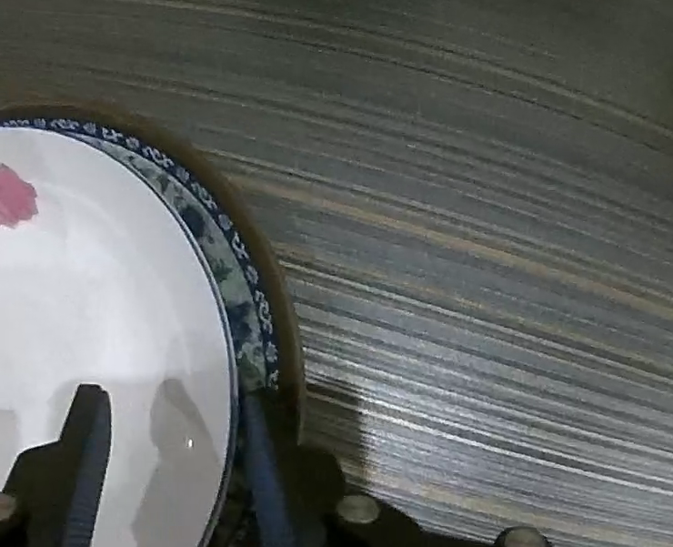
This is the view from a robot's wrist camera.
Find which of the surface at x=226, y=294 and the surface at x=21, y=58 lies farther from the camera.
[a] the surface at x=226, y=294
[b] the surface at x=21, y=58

b

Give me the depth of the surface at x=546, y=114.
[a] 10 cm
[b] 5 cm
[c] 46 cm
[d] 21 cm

d

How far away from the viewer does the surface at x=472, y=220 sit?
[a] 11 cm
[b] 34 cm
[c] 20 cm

c

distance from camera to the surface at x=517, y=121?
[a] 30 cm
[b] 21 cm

b

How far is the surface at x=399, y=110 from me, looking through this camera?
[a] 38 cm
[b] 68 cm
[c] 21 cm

c

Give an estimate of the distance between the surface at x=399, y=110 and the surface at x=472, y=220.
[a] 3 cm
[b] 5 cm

b

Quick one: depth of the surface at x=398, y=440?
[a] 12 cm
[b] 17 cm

b

